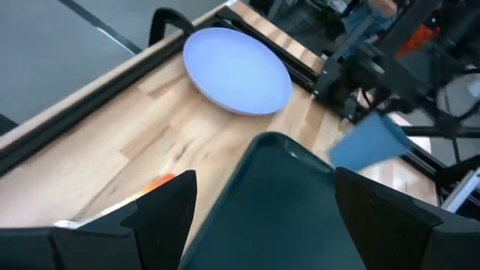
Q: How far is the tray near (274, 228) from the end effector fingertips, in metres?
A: Approx. 0.316 metres.
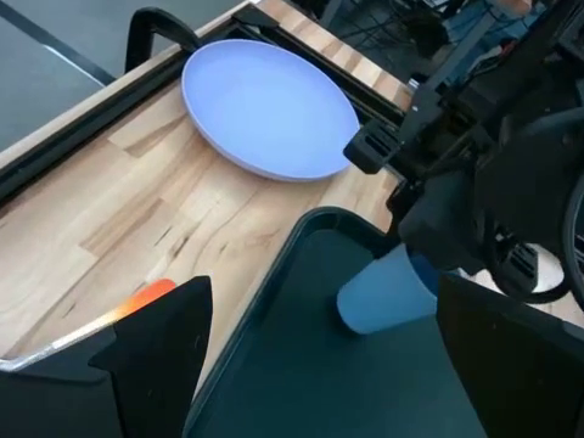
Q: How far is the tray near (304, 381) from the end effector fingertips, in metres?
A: Approx. 0.294 metres.
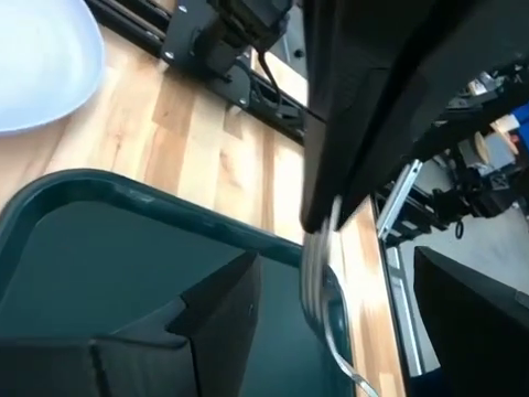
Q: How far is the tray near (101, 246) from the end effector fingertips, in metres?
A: Approx. 0.254 metres.
